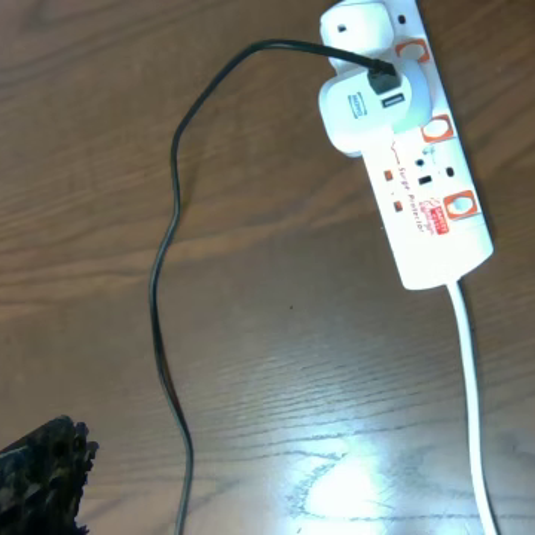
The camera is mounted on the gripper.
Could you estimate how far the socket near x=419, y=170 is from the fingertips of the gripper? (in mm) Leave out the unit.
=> 263
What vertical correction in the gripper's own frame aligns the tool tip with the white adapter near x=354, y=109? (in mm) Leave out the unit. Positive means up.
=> 35
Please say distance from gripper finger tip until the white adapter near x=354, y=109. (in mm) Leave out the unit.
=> 246
